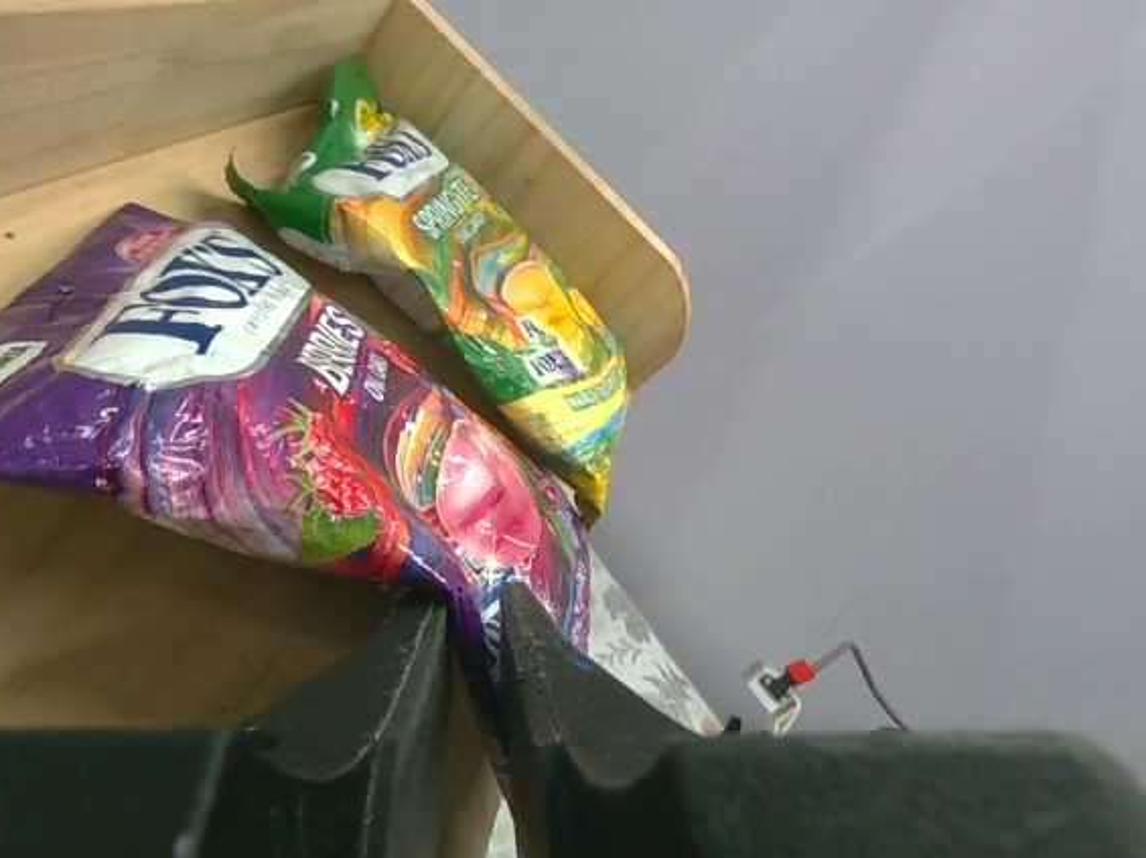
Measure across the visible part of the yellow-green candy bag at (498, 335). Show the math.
True size ≈ 13.8 cm
Edges: (312, 142), (613, 454)
Size in pixels = √((613 − 312)² + (454 − 142)²) = 434 px
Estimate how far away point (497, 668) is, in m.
0.122
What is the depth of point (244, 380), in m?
0.131
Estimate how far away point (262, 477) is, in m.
0.121
